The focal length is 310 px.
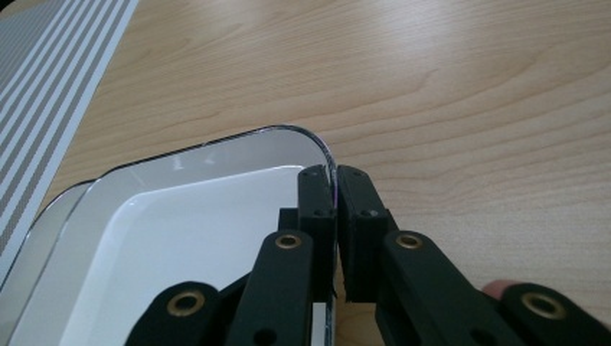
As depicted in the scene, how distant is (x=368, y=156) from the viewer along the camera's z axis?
0.519 feet

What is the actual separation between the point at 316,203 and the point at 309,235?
0.040 ft

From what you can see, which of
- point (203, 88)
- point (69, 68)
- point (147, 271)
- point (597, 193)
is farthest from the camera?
point (69, 68)

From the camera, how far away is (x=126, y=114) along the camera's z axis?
24.5 cm

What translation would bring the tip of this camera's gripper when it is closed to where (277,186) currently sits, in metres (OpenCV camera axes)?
(-0.023, 0.001, 0.048)

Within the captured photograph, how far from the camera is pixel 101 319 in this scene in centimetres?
15.2

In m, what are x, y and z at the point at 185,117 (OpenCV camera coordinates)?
(-0.084, -0.039, 0.219)

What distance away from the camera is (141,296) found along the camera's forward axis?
0.491 ft

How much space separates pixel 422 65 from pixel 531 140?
0.069m

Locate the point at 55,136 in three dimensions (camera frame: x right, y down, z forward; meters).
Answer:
(-0.210, -0.031, 0.261)

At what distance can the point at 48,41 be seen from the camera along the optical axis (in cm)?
37.1

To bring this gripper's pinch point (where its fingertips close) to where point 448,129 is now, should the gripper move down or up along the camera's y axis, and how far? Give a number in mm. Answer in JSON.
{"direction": "up", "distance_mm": 28}

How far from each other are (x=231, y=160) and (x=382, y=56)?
10.9 cm

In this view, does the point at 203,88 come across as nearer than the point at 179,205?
No

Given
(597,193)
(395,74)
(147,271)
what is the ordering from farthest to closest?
(395,74) → (147,271) → (597,193)

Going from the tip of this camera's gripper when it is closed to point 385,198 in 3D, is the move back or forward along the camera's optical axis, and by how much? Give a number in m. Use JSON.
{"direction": "forward", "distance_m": 0.032}

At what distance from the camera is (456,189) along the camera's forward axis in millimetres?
136

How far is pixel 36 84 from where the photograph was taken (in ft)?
1.060

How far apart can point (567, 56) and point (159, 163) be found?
0.215m

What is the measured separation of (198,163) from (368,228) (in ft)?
0.396

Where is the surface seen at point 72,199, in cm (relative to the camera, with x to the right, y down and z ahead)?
(-13.2, 1.5, 17.7)

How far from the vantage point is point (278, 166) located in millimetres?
163

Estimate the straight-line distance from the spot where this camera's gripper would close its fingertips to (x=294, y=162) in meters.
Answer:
0.048

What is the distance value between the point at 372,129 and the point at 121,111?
0.660 ft

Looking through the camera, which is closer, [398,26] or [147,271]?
[147,271]

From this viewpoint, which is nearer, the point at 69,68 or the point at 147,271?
the point at 147,271

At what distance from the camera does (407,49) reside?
0.186 m
